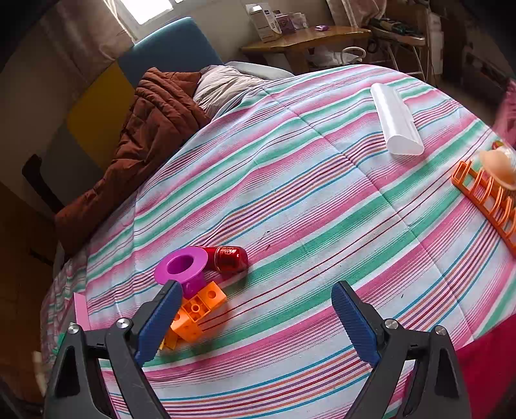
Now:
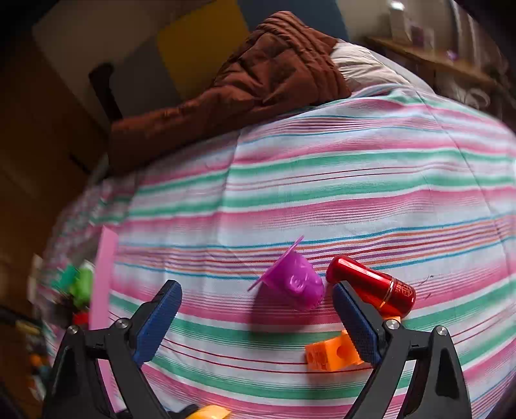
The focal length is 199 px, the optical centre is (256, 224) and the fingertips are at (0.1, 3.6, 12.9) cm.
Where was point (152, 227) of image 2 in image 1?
[103, 280]
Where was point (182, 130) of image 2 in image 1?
[101, 204]
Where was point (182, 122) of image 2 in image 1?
[99, 199]
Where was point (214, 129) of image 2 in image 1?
[120, 196]
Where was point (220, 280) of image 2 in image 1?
[142, 293]
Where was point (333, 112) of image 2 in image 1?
[189, 146]
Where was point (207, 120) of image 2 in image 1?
[114, 191]
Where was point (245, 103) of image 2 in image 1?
[133, 168]
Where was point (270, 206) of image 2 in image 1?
[158, 235]
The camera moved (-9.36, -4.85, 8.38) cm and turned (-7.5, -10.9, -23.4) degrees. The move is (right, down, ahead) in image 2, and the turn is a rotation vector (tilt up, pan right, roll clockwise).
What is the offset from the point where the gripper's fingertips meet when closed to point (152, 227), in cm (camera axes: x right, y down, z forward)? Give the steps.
Match in image 1: (103, 280)
Lens distortion: too large to triangulate
Estimated depth ~ 23.9 cm
Right of the camera ~ -13.9 cm
Down from the camera ~ 0.4 cm
Offset = (right, down, depth) - fingertips = (-13.9, 0.4, 23.9) - (0.1, 3.6, 12.9) = (-14.0, -3.2, 11.0) cm
Between the fingers? no
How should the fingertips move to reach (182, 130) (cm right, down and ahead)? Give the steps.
Match in image 1: (101, 204)
Lens distortion: too large to triangulate
Estimated depth ~ 27.4 cm
Right of the camera ~ -11.8 cm
Down from the camera ~ -15.1 cm
Offset = (right, down, depth) - fingertips = (-11.8, -15.1, 27.4) - (0.1, 3.6, 12.9) = (-11.9, -18.7, 14.5) cm
Between the fingers? no
